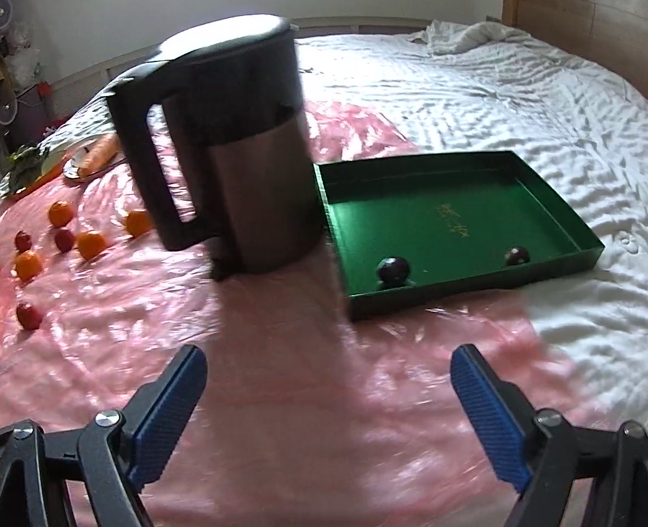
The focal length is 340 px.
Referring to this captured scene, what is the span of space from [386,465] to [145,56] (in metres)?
2.333

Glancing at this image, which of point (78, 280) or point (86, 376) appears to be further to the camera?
point (78, 280)

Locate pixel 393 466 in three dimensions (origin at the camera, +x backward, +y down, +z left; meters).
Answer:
(-0.174, 0.123, -0.041)

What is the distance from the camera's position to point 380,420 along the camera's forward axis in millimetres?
201

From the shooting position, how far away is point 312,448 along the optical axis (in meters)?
0.187

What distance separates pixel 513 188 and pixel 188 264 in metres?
0.437

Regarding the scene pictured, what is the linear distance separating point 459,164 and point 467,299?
250mm

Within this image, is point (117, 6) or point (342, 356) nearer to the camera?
point (342, 356)

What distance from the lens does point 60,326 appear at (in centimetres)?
26.4

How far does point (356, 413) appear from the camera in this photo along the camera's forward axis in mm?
206

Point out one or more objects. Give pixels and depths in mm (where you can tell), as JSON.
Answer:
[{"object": "bed", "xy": [612, 134]}, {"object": "green tray", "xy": [446, 288], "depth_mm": 273}, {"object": "electric kettle", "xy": [250, 150], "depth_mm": 255}, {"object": "pink plastic sheet", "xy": [282, 407], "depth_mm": 212}]

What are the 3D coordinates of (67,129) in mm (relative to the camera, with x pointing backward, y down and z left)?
(-743, -398, 780)

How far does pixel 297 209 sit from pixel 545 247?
11.39 inches

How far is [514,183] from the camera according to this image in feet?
1.401

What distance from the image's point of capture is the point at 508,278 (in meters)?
0.279

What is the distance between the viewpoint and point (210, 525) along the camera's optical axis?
148mm

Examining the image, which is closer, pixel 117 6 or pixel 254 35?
pixel 254 35

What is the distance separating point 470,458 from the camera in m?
0.170
